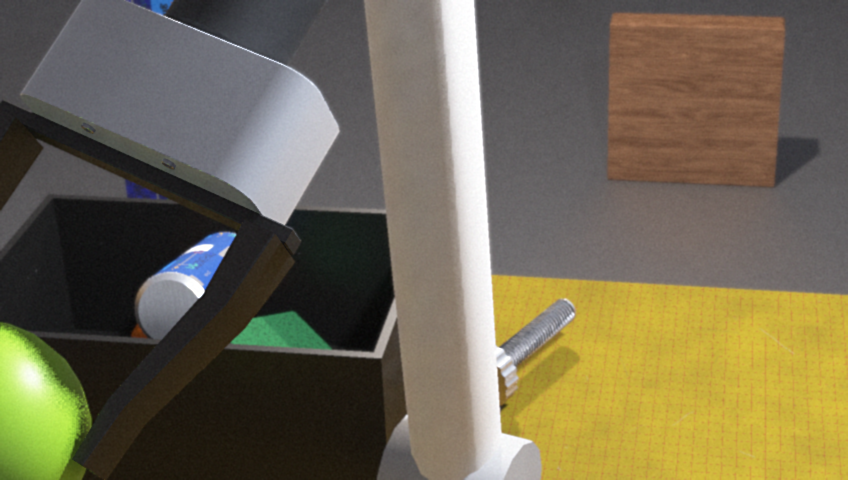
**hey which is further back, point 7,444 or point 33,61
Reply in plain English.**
When point 7,444 and point 33,61 are compared by camera distance, the farther is point 33,61.

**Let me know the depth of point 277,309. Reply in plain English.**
The depth of point 277,309 is 123 cm.

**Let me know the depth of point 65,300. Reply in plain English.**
The camera is separated from point 65,300 by 125 cm.

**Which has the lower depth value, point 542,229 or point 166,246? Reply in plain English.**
Of point 542,229 and point 166,246, the shallower in depth is point 166,246.

